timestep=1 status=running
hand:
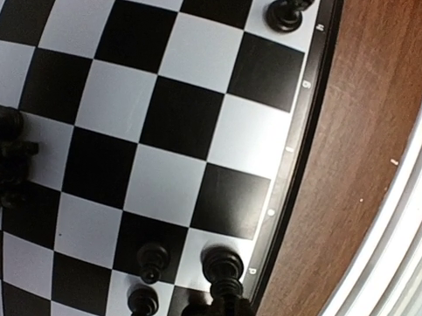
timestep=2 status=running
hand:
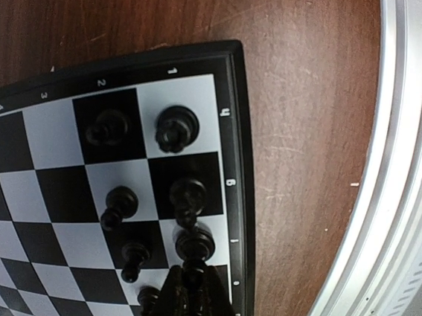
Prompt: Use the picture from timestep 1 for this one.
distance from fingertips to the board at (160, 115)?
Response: I estimate 85 mm.

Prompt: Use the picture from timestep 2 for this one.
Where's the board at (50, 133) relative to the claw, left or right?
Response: I'd say left.

